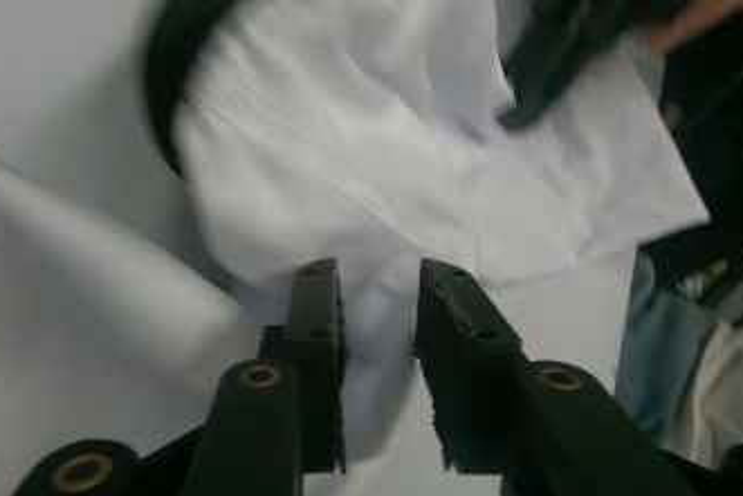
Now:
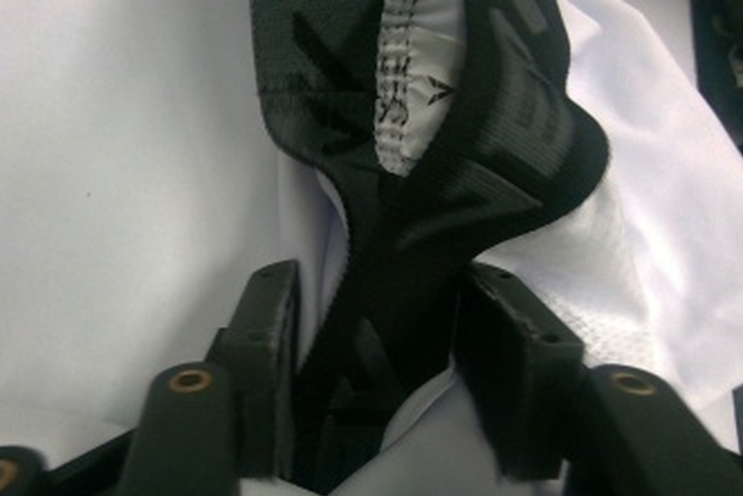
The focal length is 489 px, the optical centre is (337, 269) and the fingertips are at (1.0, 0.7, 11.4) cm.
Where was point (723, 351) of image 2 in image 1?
[624, 223]
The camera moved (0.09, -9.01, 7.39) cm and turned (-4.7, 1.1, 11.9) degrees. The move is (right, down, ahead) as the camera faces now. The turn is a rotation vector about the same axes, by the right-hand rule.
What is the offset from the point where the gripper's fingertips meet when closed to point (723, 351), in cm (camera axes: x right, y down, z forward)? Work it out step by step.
Same point in image 1: (624, 223)
Lens distortion: small
Corrected for the turn = (624, 223) rotated by (4.7, -1.1, -11.9) degrees = (596, 125)
Shift in y = 125 - 351 = -226 px
Pixels from centre = 125 - 269 = -144 px
Depth = (focal length × move down - pixels from centre × move ahead) / shift = (489 × (-9.01) - (-144) × 7.39) / (-226) = (-4405.89 - (-1064.16)) / (-226) = -3341.73 / (-226) = 14.8 cm
Right of the camera ≈ 11.9 cm
Down from the camera ≈ 2.5 cm
Offset = (right, down, depth) - fingertips = (11.9, 2.5, 14.8) - (1.0, 0.7, 11.4) = (10.9, 1.8, 3.4) cm
Would closing now pinch that exact spot? no
